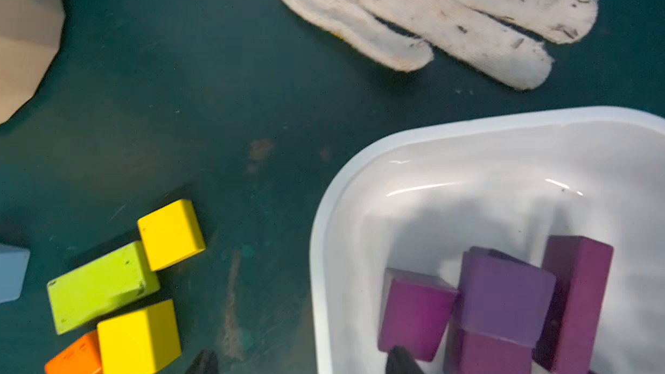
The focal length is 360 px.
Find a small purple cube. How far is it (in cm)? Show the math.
Position in the image: (421, 298)
Opposite edges: (383, 309), (448, 323)
Span in pixels = √((448 - 383)² + (323 - 309)²) = 66 px
Actual span ≈ 2.9 cm
Distance = focal length × actual span / span in pixels = 360 × 2.9 / 66 = 15.8 cm
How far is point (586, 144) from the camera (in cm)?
15.8
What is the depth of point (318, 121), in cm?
22.6
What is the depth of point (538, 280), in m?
0.15
